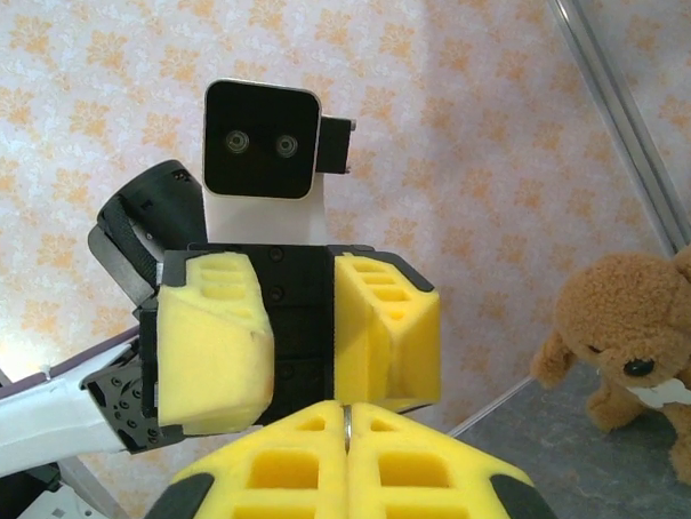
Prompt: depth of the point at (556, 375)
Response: Estimated at 467 mm.

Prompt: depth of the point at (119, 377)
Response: Estimated at 273 mm.

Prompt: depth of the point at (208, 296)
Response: Estimated at 116 mm.

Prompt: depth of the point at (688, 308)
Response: Estimated at 370 mm.

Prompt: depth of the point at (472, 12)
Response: Estimated at 665 mm.

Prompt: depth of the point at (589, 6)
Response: Estimated at 662 mm.

